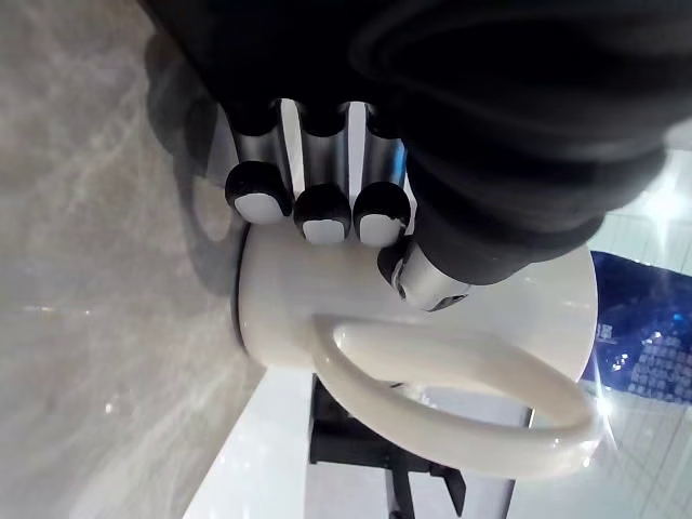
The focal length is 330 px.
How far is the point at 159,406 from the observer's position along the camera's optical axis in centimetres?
8.6

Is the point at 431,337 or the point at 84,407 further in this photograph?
the point at 431,337

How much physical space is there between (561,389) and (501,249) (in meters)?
0.065

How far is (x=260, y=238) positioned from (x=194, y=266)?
0.029 meters

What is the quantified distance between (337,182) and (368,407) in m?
0.072

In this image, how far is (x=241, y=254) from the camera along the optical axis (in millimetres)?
122

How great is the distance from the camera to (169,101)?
7.4 centimetres

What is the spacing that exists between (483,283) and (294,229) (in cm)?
6.5

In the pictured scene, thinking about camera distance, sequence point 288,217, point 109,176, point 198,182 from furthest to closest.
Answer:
point 288,217, point 198,182, point 109,176

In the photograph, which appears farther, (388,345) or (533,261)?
(388,345)

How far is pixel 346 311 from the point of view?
0.117 meters

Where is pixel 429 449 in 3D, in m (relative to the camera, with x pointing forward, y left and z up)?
(0.091, -0.020, -0.050)

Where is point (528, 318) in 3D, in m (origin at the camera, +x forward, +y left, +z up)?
(0.117, -0.061, -0.017)

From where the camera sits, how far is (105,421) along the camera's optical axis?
69 mm

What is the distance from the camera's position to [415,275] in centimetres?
9.6

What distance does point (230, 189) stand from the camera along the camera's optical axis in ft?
0.328

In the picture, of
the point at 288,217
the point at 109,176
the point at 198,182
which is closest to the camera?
the point at 109,176

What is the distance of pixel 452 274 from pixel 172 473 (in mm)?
101

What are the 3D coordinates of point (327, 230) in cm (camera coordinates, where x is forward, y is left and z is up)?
(10.6, 1.0, 1.3)

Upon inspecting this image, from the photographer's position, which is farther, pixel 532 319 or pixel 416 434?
pixel 532 319

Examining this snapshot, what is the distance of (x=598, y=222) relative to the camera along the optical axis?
0.068m

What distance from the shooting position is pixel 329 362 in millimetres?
109
